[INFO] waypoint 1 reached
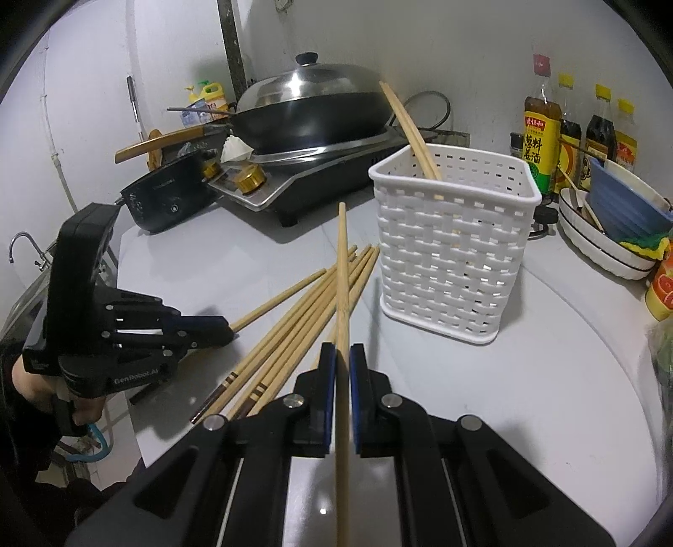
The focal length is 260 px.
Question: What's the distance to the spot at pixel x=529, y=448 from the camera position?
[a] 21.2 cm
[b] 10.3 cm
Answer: [b] 10.3 cm

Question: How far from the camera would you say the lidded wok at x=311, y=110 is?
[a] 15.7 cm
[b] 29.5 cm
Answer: [b] 29.5 cm

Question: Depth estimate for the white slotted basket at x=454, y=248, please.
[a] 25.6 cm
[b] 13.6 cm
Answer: [b] 13.6 cm

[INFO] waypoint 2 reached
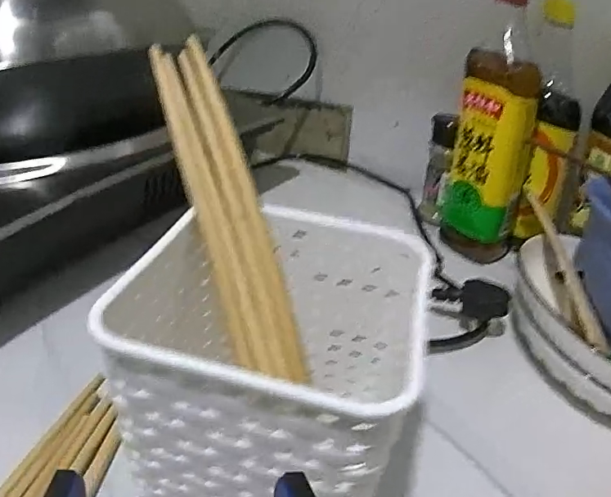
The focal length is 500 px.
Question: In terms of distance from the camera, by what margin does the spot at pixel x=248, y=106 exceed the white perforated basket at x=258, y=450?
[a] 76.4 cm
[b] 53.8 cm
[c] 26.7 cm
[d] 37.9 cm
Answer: [d] 37.9 cm

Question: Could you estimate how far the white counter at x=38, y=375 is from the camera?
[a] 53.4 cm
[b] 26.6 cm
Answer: [b] 26.6 cm

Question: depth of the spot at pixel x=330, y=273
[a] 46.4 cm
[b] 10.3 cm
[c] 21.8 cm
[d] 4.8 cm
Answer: [c] 21.8 cm

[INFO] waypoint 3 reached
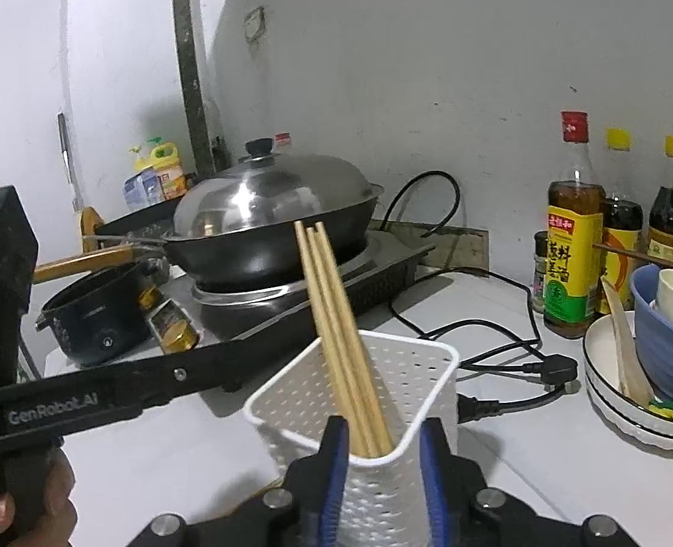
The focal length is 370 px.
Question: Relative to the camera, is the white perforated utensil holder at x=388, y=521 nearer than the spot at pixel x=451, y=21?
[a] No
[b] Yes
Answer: [b] Yes

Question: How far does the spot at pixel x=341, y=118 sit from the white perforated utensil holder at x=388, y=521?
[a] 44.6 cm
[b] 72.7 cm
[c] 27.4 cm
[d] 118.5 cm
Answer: [b] 72.7 cm

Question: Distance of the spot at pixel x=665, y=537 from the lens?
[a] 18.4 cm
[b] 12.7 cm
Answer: [b] 12.7 cm

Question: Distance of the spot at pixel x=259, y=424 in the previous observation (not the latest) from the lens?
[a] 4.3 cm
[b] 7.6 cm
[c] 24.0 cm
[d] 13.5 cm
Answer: [d] 13.5 cm

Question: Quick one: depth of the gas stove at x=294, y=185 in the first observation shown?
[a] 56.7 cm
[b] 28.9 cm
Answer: [b] 28.9 cm

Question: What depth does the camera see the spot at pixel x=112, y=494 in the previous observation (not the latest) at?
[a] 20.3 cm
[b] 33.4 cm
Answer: [a] 20.3 cm

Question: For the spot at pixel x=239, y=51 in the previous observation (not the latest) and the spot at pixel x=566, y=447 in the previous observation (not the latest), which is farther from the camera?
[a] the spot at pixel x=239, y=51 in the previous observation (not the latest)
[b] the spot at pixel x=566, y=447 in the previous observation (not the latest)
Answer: [a] the spot at pixel x=239, y=51 in the previous observation (not the latest)

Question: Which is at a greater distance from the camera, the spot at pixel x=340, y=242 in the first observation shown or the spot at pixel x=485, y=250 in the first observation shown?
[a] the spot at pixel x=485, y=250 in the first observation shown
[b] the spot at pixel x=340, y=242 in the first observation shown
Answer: [b] the spot at pixel x=340, y=242 in the first observation shown

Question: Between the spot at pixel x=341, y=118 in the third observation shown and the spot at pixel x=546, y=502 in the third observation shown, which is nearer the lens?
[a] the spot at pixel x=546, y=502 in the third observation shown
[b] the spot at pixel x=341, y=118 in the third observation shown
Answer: [a] the spot at pixel x=546, y=502 in the third observation shown

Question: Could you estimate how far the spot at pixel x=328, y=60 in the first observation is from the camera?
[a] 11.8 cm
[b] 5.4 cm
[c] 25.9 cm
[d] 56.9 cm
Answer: [d] 56.9 cm

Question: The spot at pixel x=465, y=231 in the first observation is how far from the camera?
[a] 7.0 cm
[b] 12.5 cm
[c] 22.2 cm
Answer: [b] 12.5 cm

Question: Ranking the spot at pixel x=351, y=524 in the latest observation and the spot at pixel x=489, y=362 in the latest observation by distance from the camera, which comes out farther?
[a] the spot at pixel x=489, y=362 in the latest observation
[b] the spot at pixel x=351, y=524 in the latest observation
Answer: [a] the spot at pixel x=489, y=362 in the latest observation

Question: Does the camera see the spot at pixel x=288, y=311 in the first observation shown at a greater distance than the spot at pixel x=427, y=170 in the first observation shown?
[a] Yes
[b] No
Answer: [a] Yes

